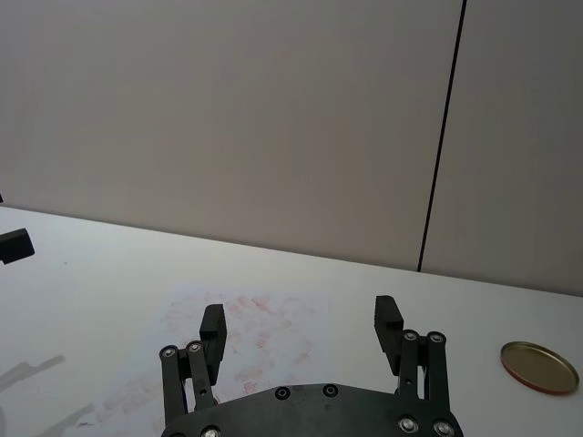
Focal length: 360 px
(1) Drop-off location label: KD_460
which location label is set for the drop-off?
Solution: The drop-off location label is KD_460.
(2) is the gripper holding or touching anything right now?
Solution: No, the jaws are open with nothing between them.
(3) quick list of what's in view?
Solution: gripper, round gold lid-like disc, black blocky object, white surface with reddish smudges, pale wall with dark line
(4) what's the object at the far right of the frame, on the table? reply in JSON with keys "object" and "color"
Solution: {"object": "round shallow lid-like disc", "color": "gold"}
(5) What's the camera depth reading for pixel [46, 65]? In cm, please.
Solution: 57.8
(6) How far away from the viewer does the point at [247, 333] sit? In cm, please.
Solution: 39.3
